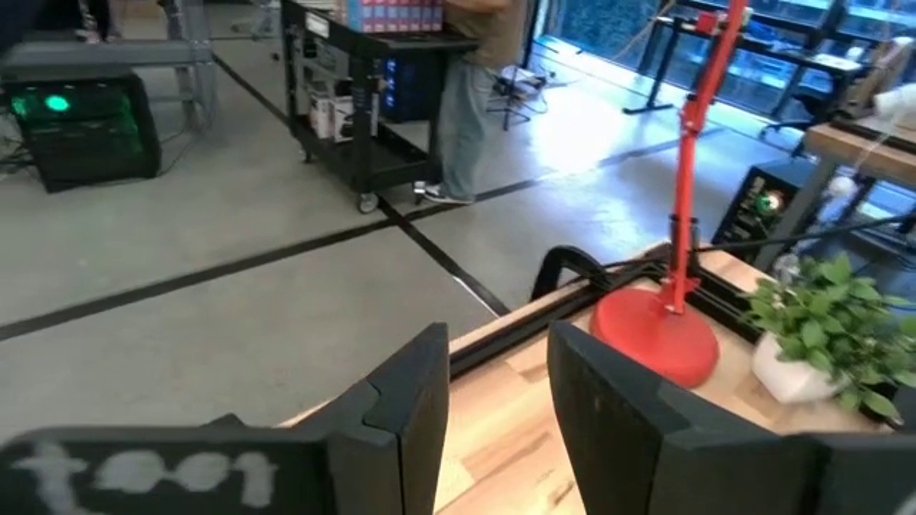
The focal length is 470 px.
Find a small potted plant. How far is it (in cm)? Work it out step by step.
Location: (835, 345)
Opposite edges: (831, 262), (831, 395)
Span in the image = 395 - 262 = 133 px
True span ≈ 13.4 cm
Distance = focal length × true span / span in the image = 470 × 13.4 / 133 = 47.4 cm
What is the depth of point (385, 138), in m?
2.62
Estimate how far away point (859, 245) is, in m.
2.26
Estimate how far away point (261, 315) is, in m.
1.69
